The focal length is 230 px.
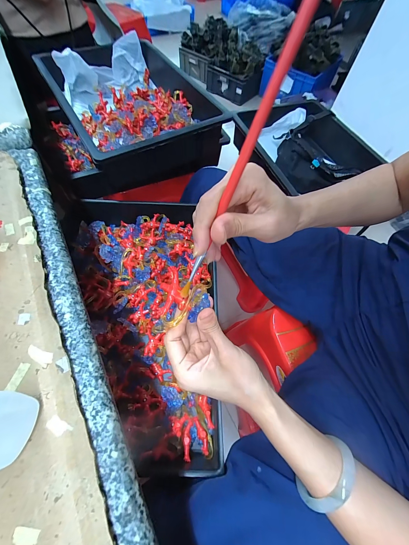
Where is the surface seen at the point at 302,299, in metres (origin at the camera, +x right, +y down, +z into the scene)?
(0.186, 0.051, 0.428)

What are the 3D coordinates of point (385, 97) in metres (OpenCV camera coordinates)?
(0.990, -0.960, 1.233)

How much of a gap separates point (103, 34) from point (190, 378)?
5.408 feet

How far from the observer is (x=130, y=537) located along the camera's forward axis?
0.479 feet

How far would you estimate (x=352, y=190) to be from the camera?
0.270 m

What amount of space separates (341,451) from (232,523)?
0.428ft

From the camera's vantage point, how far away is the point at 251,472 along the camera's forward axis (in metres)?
0.260

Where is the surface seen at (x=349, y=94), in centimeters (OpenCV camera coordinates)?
(80.5, -98.8, 124.7)

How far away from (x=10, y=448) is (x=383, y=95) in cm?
188.7

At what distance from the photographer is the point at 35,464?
0.152m

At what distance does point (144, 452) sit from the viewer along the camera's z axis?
1.063 ft

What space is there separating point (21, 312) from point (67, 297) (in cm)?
3.7

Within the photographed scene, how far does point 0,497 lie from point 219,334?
18.3 cm

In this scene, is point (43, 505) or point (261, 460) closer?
point (43, 505)

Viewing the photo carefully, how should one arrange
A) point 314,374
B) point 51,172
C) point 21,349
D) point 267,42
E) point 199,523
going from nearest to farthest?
point 21,349 → point 199,523 → point 314,374 → point 51,172 → point 267,42

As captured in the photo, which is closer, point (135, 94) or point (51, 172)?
point (51, 172)

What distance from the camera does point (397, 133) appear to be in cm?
132.3

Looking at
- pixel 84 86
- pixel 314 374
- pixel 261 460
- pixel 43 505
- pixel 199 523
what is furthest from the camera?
pixel 84 86

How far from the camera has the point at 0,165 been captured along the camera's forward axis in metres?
0.287

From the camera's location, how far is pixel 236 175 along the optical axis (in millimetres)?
163

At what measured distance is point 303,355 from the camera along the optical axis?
43.8 centimetres

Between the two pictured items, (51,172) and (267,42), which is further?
(267,42)

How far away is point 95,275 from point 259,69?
208.0cm
